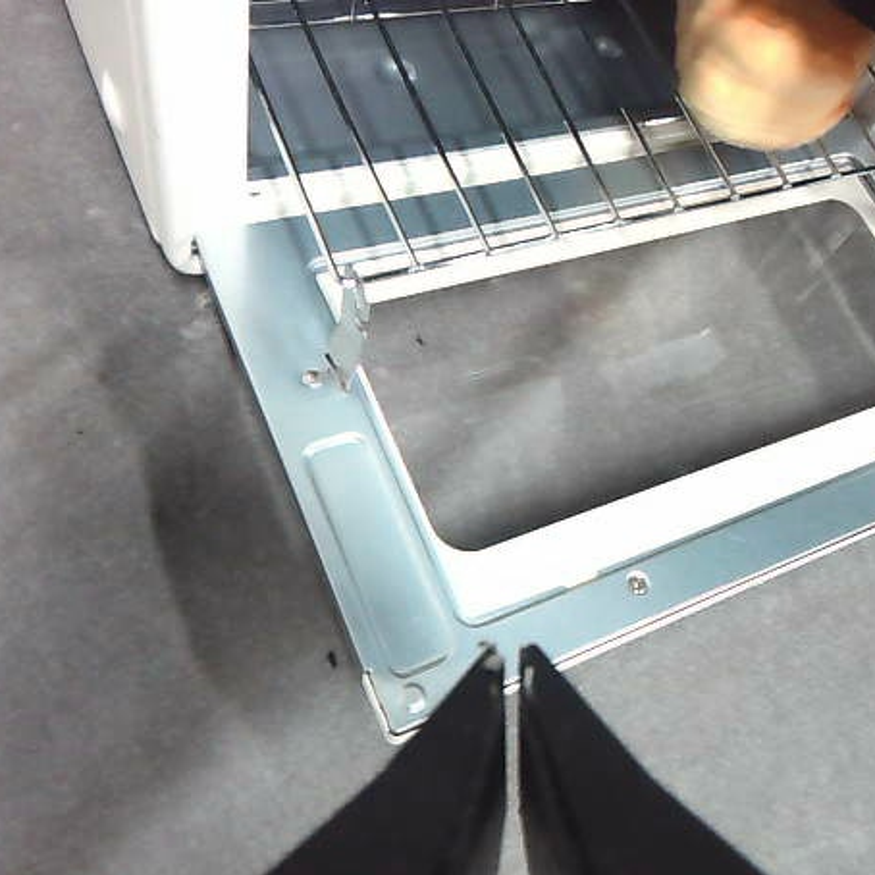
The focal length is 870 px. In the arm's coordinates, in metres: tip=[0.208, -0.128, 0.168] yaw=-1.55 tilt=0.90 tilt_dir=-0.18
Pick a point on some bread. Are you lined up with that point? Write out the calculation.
Bread: pixel (760, 70)
Where the gripper would land if lowered vertically: (388, 797)
Offset right in the picture ≈ 0.097 m
Offset up in the picture ≈ 0.218 m
Picture right, in the arm's axes = (cos(yaw), sin(yaw)) = (cos(-1.55), sin(-1.55)) = (0.021, -1.000)
Picture up, in the arm's axes = (-sin(yaw), cos(yaw)) = (1.000, 0.021)
Move = offset right × picture right + offset up × picture up = 0.097 × (0.021, -1.000) + 0.218 × (1.000, 0.021) = (0.220, -0.092) m
Target = tip + move = (0.208, -0.128) + (0.220, -0.092) = (0.428, -0.220) m
Distance to move = √(0.220² + (-0.092)²) = 0.238 m
Lined up (within 0.02 m)? 0.238 ≥ 0.02, so no
